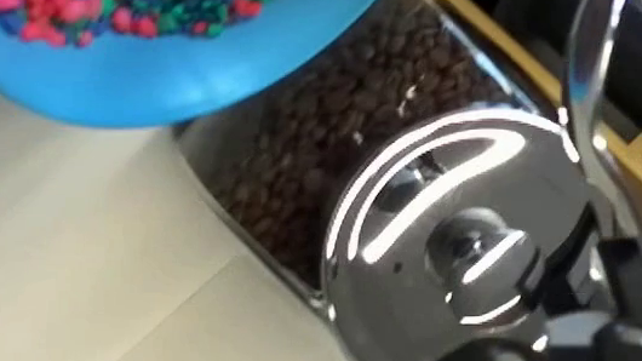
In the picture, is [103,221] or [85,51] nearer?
[85,51]

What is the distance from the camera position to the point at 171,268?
544 mm

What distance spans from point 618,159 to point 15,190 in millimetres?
274

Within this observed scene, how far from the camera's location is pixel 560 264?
13.94 inches

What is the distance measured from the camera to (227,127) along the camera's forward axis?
15.41 inches

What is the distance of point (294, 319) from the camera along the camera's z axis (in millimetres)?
567

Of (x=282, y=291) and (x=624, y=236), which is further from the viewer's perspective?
(x=282, y=291)

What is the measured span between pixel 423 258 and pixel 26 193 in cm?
17.4

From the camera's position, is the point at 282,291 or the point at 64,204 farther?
the point at 282,291

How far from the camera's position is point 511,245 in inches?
13.75

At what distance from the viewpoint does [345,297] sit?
35.9 cm

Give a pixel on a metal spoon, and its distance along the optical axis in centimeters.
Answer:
[589, 45], 17.1 centimeters

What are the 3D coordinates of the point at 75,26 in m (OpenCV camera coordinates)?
(-0.073, -0.047, 0.290)

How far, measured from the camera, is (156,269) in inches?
21.01

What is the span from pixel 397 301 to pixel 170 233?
189mm

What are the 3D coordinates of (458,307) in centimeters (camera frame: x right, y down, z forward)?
(5.6, 5.1, 35.6)

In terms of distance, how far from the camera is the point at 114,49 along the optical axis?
0.306m

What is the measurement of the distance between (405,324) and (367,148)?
0.244 feet
